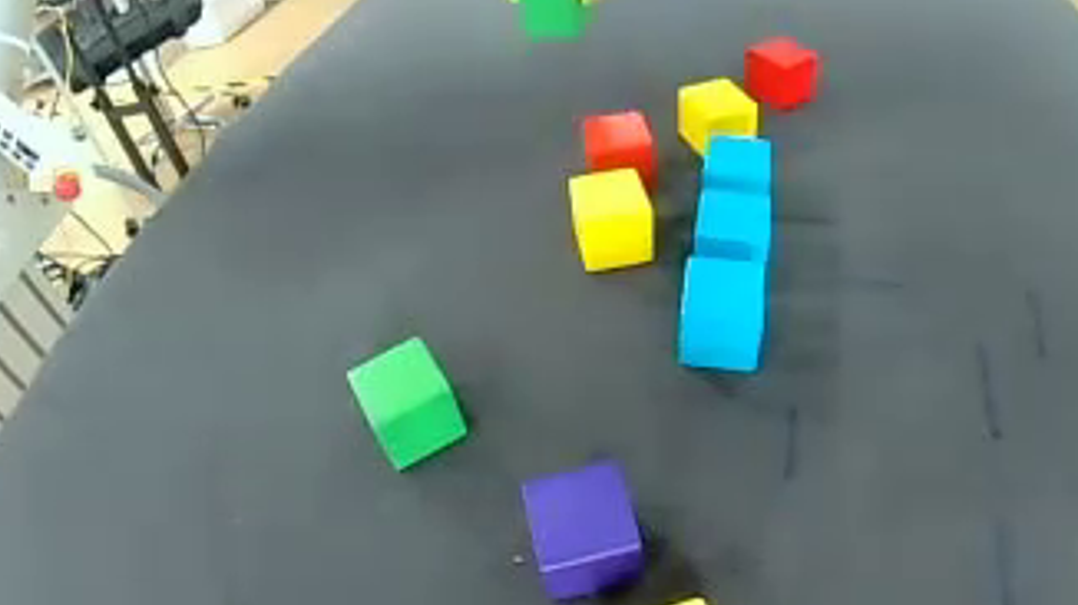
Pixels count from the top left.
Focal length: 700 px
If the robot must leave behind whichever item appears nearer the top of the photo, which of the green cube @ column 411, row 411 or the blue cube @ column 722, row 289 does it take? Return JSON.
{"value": "the green cube"}

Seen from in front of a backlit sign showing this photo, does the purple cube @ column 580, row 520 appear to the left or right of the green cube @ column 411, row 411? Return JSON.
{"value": "right"}

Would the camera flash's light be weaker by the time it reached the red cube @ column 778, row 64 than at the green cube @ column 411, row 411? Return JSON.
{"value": "yes"}

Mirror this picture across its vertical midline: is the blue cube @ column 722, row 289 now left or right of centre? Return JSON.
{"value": "left"}

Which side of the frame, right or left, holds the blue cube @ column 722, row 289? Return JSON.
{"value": "right"}

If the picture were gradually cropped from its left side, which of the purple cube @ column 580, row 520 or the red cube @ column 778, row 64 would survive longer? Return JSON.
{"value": "the red cube"}

